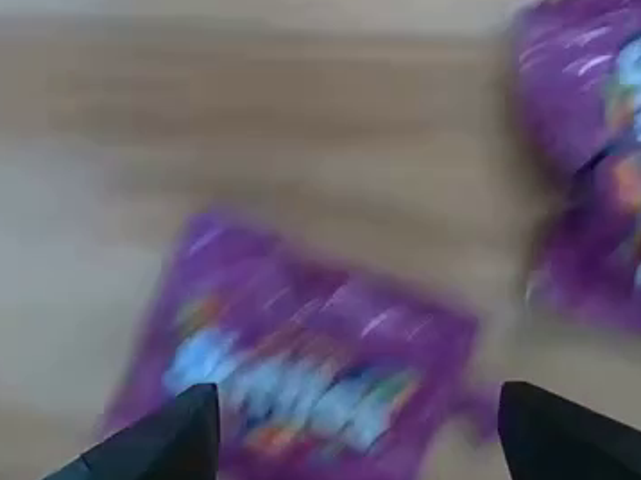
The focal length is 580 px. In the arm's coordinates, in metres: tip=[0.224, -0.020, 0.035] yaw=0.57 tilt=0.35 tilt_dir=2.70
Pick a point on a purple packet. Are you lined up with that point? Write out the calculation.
Purple packet: pixel (330, 351)
Where the gripper would land: (386, 374)
Offset right in the image ≈ -0.014 m
Offset up in the image ≈ 0.006 m
Image right, in the arm's axes = (cos(yaw), sin(yaw)) = (cos(0.57), sin(0.57)) = (0.842, 0.540)
Image up, in the arm's axes = (-sin(yaw), cos(yaw)) = (-0.540, 0.842)
Move = offset right * image right + offset up * image up = -0.014 * (0.842, 0.540) + 0.006 * (-0.540, 0.842) = (-0.015, -0.003) m
New position = tip + move = (0.224, -0.020) + (-0.015, -0.003) = (0.209, -0.023) m
Distance to move = sqrt((-0.015)^2 + (-0.003)^2) = 0.015 m
Lined up (within 0.02 m)? 0.015 < 0.02, so yes
